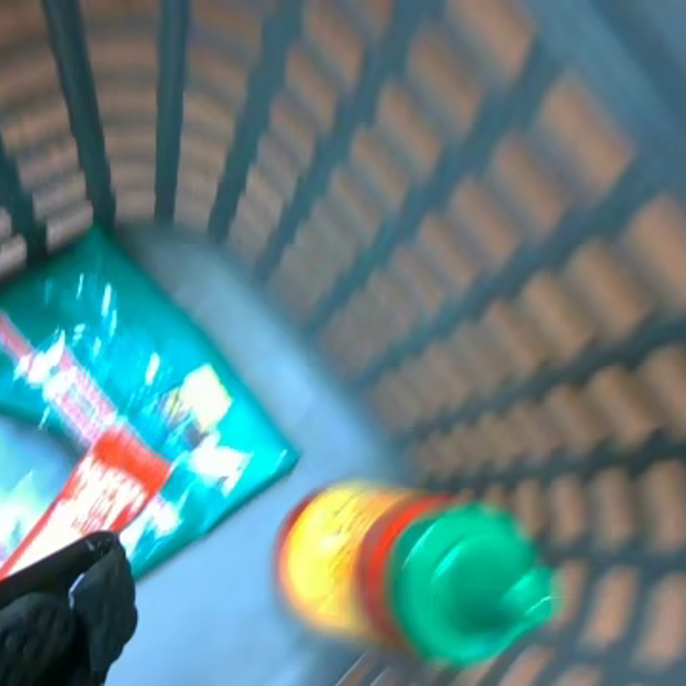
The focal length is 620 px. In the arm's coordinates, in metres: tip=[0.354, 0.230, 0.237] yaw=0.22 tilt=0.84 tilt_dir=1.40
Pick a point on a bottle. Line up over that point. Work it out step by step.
Bottle: at (414, 574)
Going straight down, the gripper lands at: (248, 543)
Offset right in the picture: about 0.027 m
Offset up in the picture: about -0.006 m
Picture right, in the arm's axes = (cos(yaw), sin(yaw)) = (cos(0.22), sin(0.22)) = (0.976, 0.218)
Picture up, in the arm's axes = (-sin(yaw), cos(yaw)) = (-0.218, 0.976)
Move = offset right * picture right + offset up * picture up = 0.027 * (0.976, 0.218) + (-0.006) * (-0.218, 0.976) = (0.028, 0.000) m
New position = tip + move = (0.354, 0.230) + (0.028, 0.000) = (0.382, 0.230) m
Length of the move = sqrt(0.028^2 + 0.000^2) = 0.028 m
Lined up to begin with (within 0.02 m)? 0.028 >= 0.02, so no
